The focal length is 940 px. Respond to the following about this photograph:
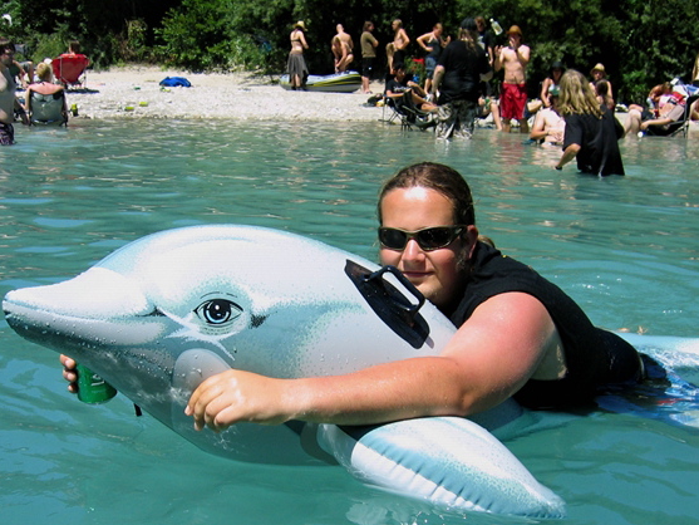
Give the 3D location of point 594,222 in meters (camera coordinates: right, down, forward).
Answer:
(1.98, -0.32, 7.62)

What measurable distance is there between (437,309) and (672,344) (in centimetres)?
156

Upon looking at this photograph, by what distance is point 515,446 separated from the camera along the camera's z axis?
300cm

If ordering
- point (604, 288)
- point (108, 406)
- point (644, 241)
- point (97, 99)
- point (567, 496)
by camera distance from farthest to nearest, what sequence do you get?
1. point (97, 99)
2. point (644, 241)
3. point (604, 288)
4. point (108, 406)
5. point (567, 496)

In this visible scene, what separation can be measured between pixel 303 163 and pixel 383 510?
29.2 feet

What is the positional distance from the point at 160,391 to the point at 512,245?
14.4ft

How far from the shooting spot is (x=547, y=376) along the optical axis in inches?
115

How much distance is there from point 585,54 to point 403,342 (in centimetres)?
2286

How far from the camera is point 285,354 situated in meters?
2.42

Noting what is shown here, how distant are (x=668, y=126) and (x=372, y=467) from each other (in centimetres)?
1703

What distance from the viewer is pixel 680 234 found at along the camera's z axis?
723 centimetres

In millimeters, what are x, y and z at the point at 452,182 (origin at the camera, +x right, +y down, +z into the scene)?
(317, -245, 2904)

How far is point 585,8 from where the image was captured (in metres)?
23.7

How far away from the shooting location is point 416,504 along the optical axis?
8.25ft

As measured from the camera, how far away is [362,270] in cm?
260

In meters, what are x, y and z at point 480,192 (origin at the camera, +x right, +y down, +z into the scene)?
(1.27, -0.68, 9.17)

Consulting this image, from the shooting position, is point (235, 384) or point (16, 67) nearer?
point (235, 384)

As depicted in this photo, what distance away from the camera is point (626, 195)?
30.4ft

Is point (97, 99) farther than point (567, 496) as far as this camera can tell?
Yes

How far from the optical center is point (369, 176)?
398 inches

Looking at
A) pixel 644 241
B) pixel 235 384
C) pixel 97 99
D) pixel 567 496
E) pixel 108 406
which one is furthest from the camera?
pixel 97 99

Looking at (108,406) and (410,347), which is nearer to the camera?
(410,347)

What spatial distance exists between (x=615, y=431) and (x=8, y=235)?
15.0 feet
